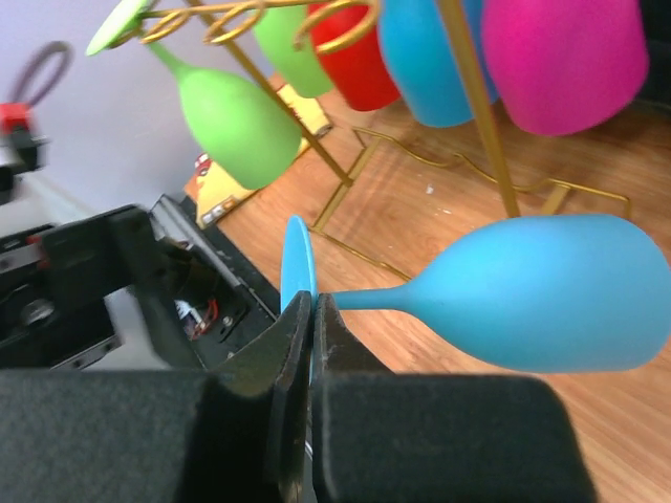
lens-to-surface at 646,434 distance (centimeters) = 31.0
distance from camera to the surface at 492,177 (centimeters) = 46.2
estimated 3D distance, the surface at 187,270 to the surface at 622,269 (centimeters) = 52.2
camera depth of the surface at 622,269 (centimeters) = 17.5
